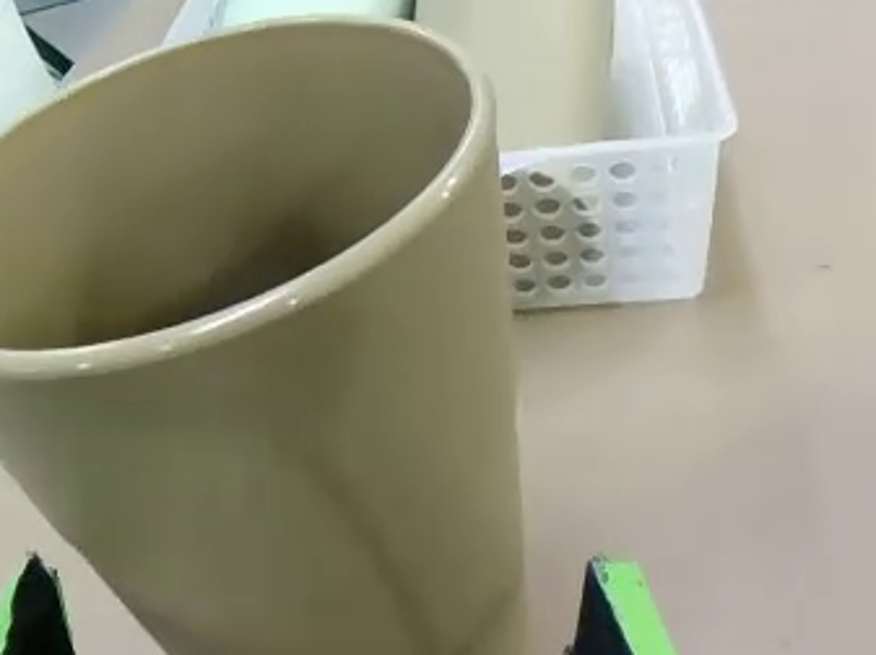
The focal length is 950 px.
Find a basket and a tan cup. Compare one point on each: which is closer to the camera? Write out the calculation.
Basket: pixel (604, 219), depth ≈ 28.1 cm
Tan cup: pixel (274, 466), depth ≈ 10.6 cm
Compare the depths: 10.6 < 28.1
Answer: tan cup
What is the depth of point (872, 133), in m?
0.349
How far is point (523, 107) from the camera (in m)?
0.300
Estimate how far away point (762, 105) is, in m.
0.387
